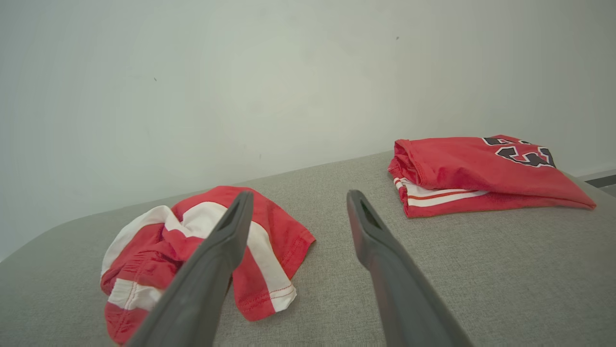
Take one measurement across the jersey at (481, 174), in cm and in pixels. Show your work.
Real span ≈ 20.0 cm
Edge pixels: (393, 179), (560, 171)
Span in the image = √((560 − 393)² + (179 − 171)²) = 167 px
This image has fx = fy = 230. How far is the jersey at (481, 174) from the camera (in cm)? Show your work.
Depth = focal length × real span ÷ span in the image = 230 × 20.0 ÷ 167 = 27.5 cm
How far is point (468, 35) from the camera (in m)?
0.51
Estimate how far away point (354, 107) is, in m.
0.58
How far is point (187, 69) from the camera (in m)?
0.54
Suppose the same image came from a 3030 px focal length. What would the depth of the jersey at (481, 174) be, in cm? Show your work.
Depth = focal length × real span ÷ span in the image = 3030 × 20.0 ÷ 167 = 362.9 cm
